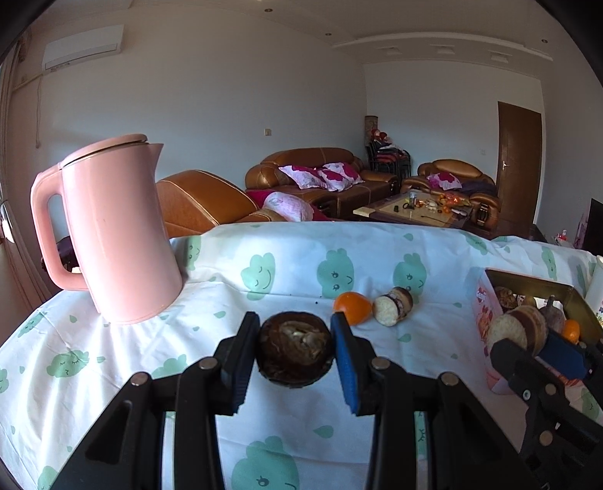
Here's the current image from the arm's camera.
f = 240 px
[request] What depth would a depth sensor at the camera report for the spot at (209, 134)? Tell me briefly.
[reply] The spot at (209, 134) is at a depth of 2.096m.
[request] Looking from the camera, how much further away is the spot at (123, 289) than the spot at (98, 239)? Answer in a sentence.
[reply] The camera's distance to the spot at (123, 289) is greater than its distance to the spot at (98, 239) by 0.030m.
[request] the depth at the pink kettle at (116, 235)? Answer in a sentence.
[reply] Relative to the camera, the pink kettle at (116, 235) sits at a depth of 0.196m.
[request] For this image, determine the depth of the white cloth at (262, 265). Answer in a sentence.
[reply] The z-distance from the camera to the white cloth at (262, 265) is 0.293m.
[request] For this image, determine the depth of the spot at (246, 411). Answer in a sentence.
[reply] The photo places the spot at (246, 411) at a depth of 0.138m.
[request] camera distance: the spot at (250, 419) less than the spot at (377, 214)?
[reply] yes
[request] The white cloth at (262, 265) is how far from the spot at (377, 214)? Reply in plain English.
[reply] Straight-line distance, the spot at (377, 214) to the white cloth at (262, 265): 1.455m.
